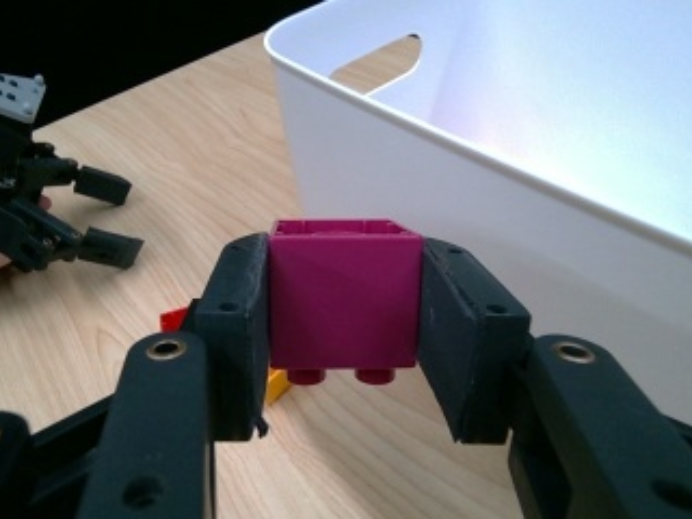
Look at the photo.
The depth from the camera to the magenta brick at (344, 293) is 10.0 cm.
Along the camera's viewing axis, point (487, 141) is 35.6 cm out.
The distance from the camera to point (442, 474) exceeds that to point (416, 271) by 12.1 cm.
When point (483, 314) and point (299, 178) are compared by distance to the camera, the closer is point (483, 314).
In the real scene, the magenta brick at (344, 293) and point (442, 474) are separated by 15.9 cm, point to point.
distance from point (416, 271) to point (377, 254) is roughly 0.9 cm
